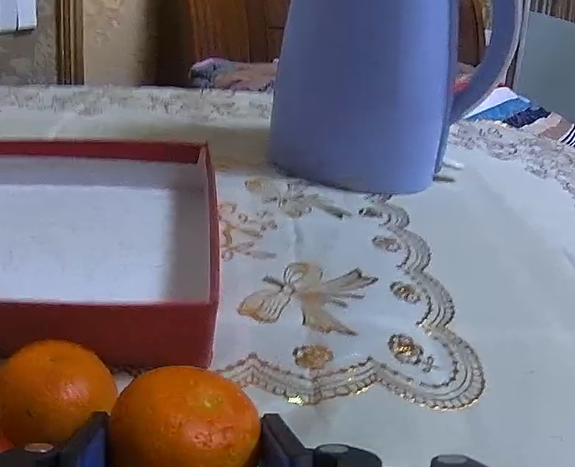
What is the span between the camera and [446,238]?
364 mm

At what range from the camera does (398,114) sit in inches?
16.12

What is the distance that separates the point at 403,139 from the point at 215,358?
26.1 cm

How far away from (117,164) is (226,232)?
3.73 inches

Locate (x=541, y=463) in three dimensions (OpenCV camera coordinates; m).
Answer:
(0.107, 0.088, 0.190)

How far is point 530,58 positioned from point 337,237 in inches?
138.57

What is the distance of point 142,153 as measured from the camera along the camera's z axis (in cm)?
35.8

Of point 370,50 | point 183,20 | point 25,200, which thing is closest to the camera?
point 25,200

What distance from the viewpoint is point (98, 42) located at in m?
1.147

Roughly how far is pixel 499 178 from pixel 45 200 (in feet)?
1.346

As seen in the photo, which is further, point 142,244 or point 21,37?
point 21,37

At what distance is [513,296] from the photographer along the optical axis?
0.308m

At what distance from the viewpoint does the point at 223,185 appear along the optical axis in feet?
1.284

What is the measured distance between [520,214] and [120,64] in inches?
41.19

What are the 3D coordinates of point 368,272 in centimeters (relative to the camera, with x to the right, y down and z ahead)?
(4.6, 2.1, 30.6)

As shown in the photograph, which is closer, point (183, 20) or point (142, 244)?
point (142, 244)

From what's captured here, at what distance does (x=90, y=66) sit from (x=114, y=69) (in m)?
0.065

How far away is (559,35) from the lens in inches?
120.03

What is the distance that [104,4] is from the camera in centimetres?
112.5

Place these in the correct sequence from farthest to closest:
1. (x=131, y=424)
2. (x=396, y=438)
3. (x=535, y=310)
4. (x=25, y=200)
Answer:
(x=25, y=200), (x=535, y=310), (x=396, y=438), (x=131, y=424)

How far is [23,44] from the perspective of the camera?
3.220 feet

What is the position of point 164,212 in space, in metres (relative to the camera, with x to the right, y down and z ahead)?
(-0.077, -0.014, 0.337)

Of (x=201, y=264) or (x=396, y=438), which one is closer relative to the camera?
(x=396, y=438)
